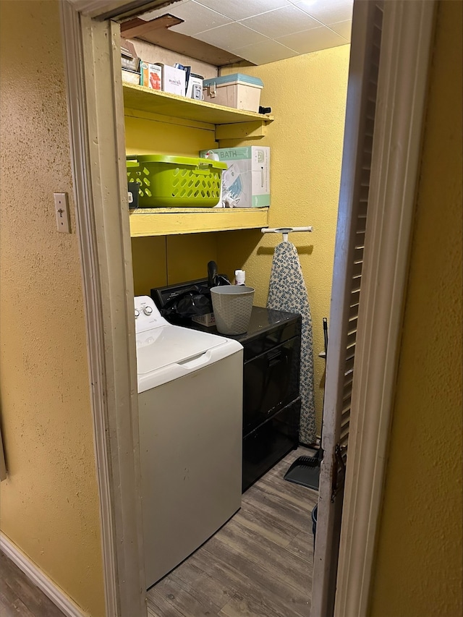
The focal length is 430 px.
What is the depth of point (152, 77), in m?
1.864
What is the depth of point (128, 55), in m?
1.768
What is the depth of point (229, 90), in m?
2.244
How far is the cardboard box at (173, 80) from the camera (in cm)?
196.4
